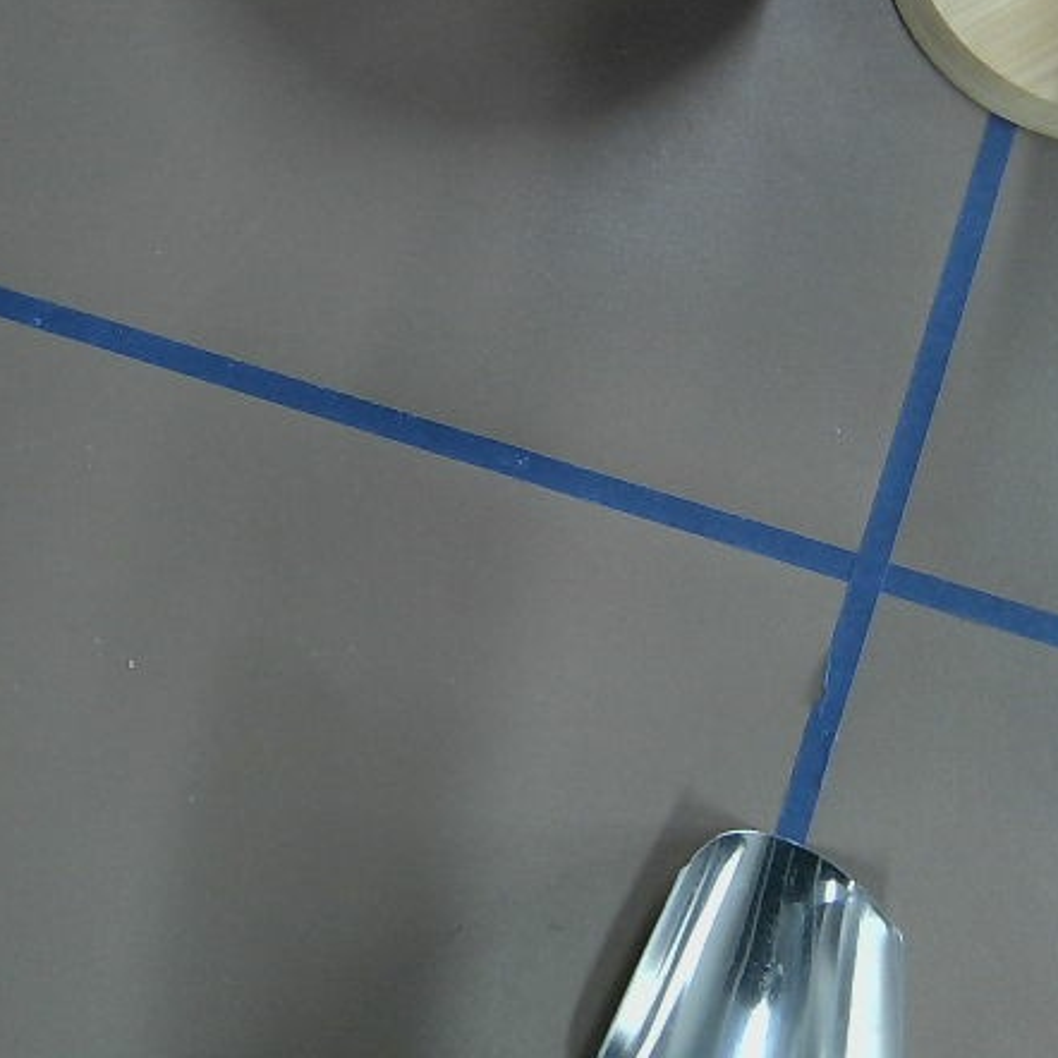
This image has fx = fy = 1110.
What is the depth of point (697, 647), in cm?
35.7
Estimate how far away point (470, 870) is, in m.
0.353
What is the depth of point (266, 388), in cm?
36.7
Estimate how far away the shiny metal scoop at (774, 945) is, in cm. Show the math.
Actual span ~ 7.8 cm
Endpoints: (647, 945), (901, 945)
Apparent span = 901 - 647 = 254 px
Distance from the camera = focal length * actual span / apparent span = 1110 * 7.8 / 254 = 34.1 cm
